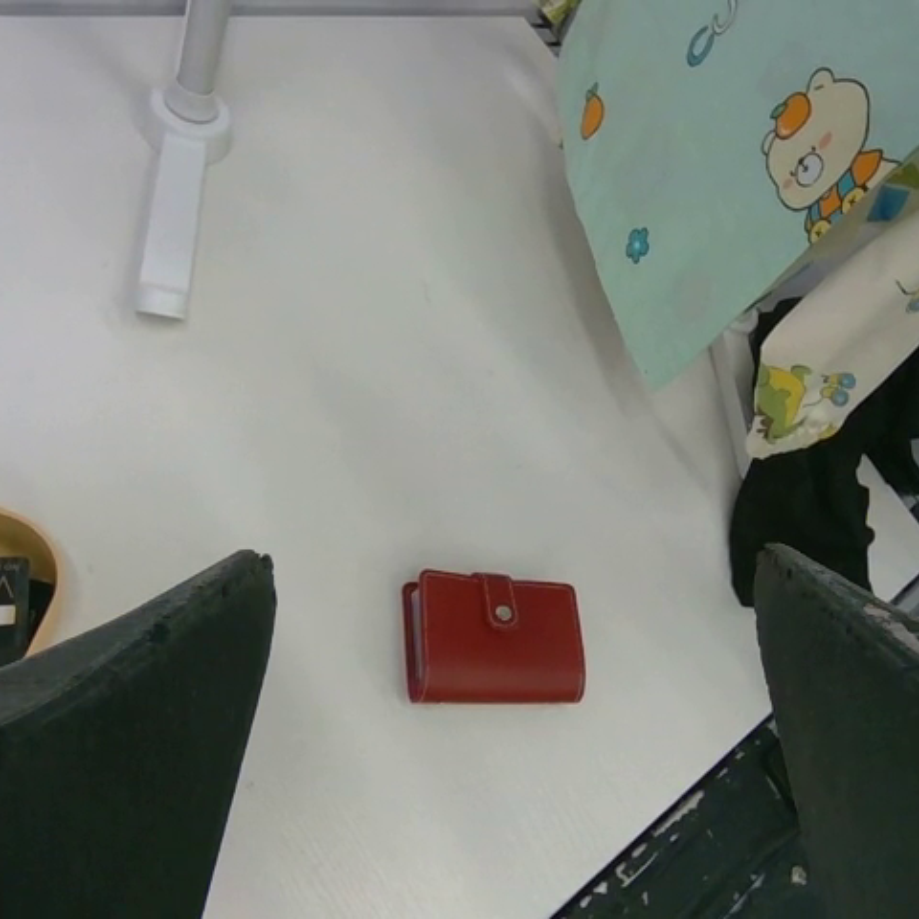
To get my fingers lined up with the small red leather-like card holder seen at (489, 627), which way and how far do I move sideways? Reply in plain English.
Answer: 1.6cm left.
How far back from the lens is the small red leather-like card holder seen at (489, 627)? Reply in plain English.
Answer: Approximately 48.2cm.
